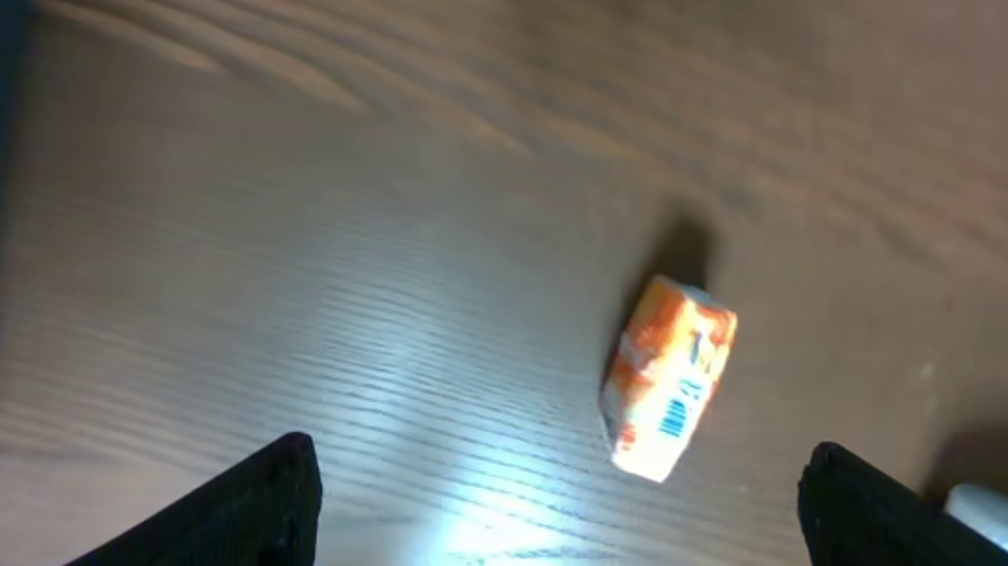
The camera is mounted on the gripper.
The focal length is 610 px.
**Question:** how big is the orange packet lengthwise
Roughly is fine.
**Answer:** Roughly 8 cm at its longest.

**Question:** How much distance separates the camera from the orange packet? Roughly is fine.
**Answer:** Estimated at 24 cm.

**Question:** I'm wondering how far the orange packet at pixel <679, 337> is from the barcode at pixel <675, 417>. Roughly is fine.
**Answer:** Around 3 cm, point to point.

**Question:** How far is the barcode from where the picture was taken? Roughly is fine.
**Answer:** I'd say 24 cm.

